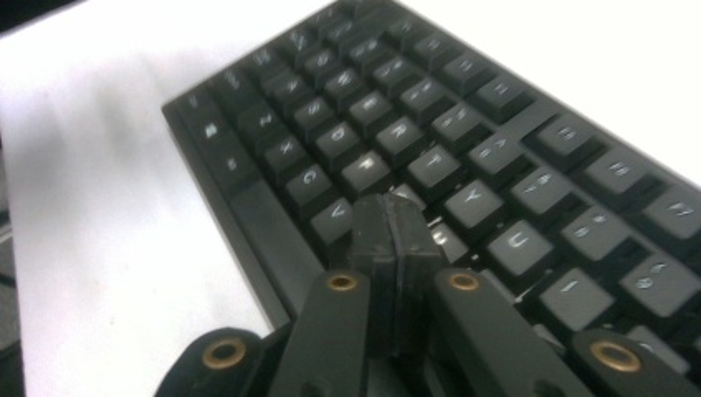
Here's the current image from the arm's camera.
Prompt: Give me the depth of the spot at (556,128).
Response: approx. 12.2 centimeters

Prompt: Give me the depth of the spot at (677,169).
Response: approx. 13.2 centimeters

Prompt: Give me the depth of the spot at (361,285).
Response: approx. 6.8 centimeters

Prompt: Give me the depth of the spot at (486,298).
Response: approx. 6.4 centimeters

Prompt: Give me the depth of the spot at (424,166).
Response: approx. 12.4 centimeters

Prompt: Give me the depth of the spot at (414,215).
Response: approx. 8.9 centimeters

